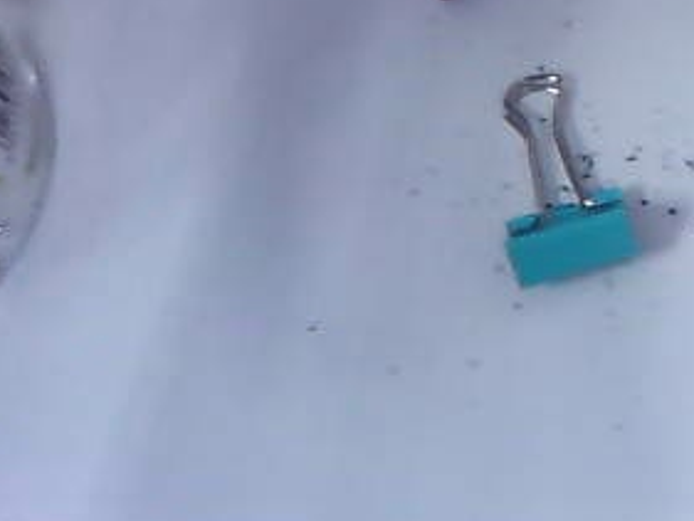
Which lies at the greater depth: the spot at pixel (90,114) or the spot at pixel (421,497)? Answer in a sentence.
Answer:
As for the spot at pixel (90,114) and the spot at pixel (421,497), the farther away is the spot at pixel (90,114).
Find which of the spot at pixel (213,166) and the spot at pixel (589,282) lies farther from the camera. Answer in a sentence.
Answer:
Ranking the spot at pixel (213,166) and the spot at pixel (589,282) by depth, the farther comes out as the spot at pixel (213,166).
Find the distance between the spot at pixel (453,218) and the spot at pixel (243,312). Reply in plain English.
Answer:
Straight-line distance, the spot at pixel (453,218) to the spot at pixel (243,312): 2.0 inches.
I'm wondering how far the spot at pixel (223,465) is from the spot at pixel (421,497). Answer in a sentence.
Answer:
Measured point to point, the spot at pixel (421,497) and the spot at pixel (223,465) are 1.8 inches apart.
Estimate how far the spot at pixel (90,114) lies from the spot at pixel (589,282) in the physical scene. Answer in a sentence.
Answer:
Going straight from the spot at pixel (589,282) to the spot at pixel (90,114) covers 5.2 inches.
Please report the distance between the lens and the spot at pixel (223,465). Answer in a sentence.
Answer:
Measured from the camera, the spot at pixel (223,465) is 9.8 inches away.
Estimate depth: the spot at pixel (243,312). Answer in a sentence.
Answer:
Measured from the camera, the spot at pixel (243,312) is 10.1 inches away.
